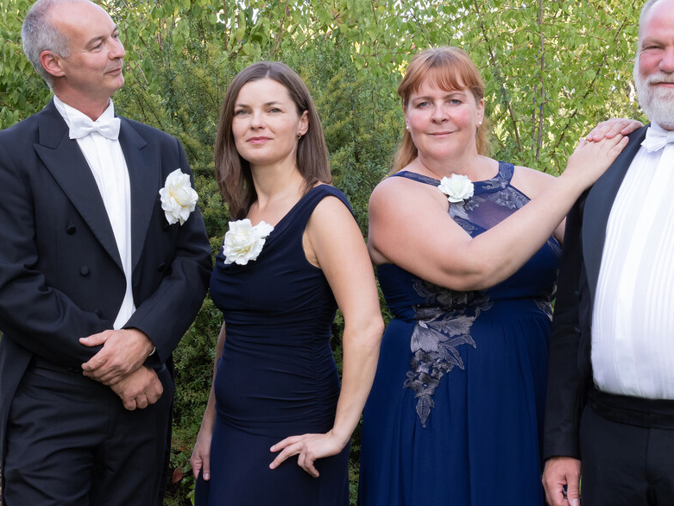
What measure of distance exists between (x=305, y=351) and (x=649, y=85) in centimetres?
138

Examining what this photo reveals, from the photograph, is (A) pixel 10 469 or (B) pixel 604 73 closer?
(A) pixel 10 469

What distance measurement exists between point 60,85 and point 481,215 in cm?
157

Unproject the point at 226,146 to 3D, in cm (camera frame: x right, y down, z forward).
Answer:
(-39, -38, 313)

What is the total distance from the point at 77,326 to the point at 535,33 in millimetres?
3686

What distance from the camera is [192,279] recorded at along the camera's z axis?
10.6 feet

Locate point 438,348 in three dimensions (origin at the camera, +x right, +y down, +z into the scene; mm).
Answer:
(357, 334, 3064)

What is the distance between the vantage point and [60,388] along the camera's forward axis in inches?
117

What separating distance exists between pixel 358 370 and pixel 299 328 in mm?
258

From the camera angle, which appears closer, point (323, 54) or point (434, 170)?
point (434, 170)

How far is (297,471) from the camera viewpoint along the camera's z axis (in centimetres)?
288

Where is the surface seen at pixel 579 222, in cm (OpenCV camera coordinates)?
(77, -10, 275)

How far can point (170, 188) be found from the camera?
10.4 feet

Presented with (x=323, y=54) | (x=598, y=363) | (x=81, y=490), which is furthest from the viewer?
(x=323, y=54)

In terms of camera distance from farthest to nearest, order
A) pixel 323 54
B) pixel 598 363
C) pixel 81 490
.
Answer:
pixel 323 54, pixel 81 490, pixel 598 363

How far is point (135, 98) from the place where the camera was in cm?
482

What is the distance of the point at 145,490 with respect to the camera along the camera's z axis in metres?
3.18

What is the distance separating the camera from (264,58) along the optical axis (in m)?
5.17

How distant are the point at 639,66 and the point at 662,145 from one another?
25 centimetres

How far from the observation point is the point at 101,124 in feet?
10.4

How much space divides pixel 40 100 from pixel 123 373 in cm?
429

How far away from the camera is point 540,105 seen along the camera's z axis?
5.53 metres

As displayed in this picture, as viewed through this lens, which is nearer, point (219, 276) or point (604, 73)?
point (219, 276)
